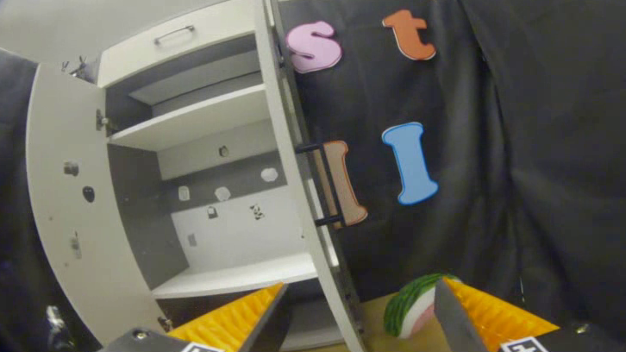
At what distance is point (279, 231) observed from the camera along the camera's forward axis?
0.84 metres

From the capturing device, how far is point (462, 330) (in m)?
0.09

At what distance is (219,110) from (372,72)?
57.8 centimetres

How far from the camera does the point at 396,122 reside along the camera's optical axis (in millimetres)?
920

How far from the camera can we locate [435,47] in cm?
92.9

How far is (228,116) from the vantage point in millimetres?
709

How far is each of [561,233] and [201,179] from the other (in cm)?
127.9

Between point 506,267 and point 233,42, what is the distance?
1387 mm

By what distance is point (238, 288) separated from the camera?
601 mm

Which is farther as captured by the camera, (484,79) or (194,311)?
(484,79)

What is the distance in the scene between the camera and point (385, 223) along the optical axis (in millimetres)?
924

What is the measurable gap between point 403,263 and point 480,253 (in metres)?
0.34

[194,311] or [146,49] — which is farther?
[194,311]

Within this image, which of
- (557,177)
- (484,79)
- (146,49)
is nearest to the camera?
(146,49)

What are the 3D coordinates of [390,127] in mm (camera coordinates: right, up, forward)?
(266, 194, 919)

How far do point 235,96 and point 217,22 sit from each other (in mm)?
241

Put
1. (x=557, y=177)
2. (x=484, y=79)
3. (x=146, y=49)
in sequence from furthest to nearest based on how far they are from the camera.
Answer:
(x=484, y=79), (x=557, y=177), (x=146, y=49)

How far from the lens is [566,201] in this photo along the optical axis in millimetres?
655

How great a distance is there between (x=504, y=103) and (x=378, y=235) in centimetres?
79.1

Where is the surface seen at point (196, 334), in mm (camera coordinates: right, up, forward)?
(-52, -73, 89)

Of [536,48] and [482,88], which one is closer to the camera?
[536,48]

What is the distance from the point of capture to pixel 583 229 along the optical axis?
0.58m

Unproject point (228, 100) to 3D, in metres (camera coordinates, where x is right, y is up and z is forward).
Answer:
(-0.196, 0.190, 0.587)
